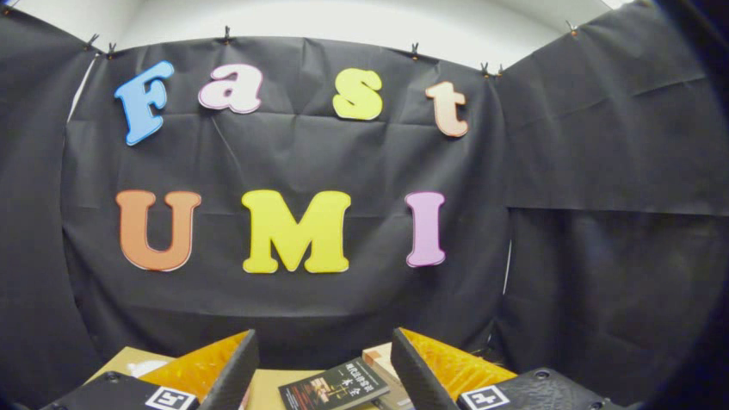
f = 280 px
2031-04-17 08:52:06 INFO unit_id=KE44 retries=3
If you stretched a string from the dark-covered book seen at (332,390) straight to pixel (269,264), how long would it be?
My estimate is 49.2 centimetres.
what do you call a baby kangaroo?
a joey
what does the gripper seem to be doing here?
probably reaching for the books in front of it
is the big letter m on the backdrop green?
no, the m is yellow
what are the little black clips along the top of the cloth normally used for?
they're used to grip things and hold them in place.
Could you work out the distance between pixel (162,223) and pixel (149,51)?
My estimate is 87.3 centimetres.
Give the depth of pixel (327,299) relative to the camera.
Looks like 88.2 centimetres.
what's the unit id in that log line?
KE44
